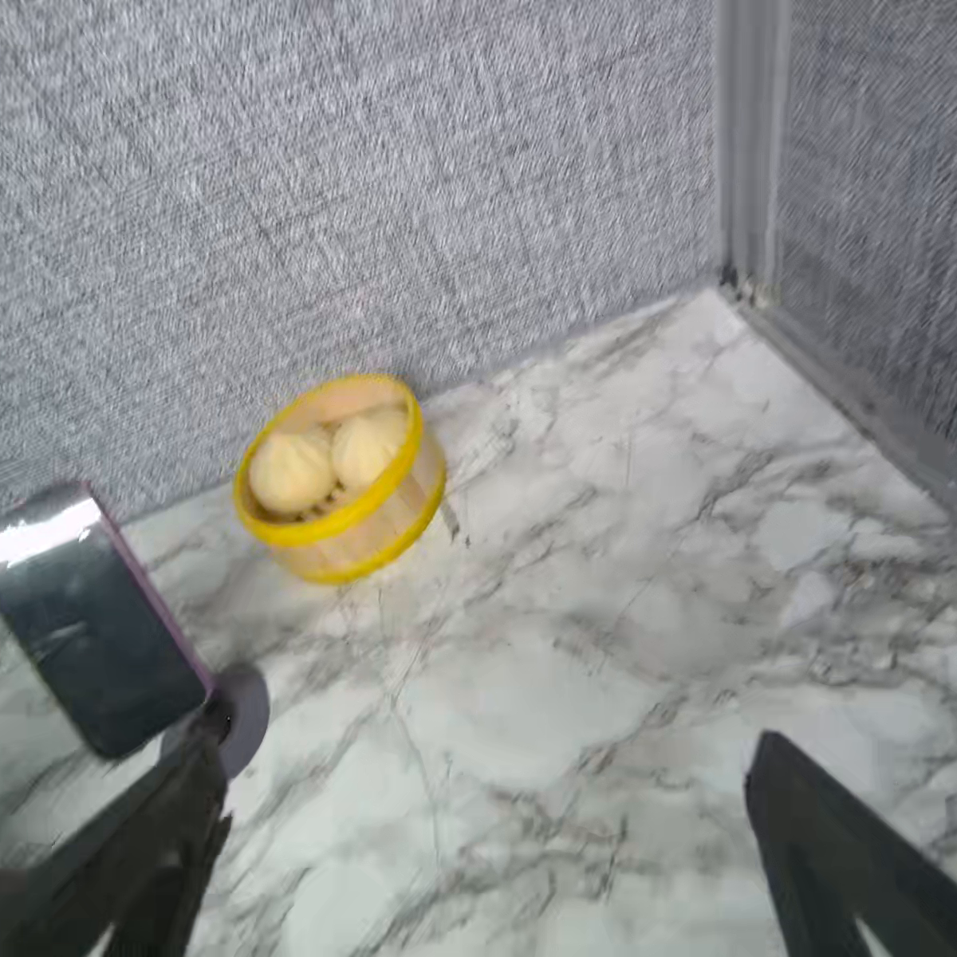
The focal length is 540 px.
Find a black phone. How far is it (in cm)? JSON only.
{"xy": [57, 569], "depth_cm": 29.9}
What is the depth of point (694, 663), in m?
0.31
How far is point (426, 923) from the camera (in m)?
0.27
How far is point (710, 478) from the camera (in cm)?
39.0
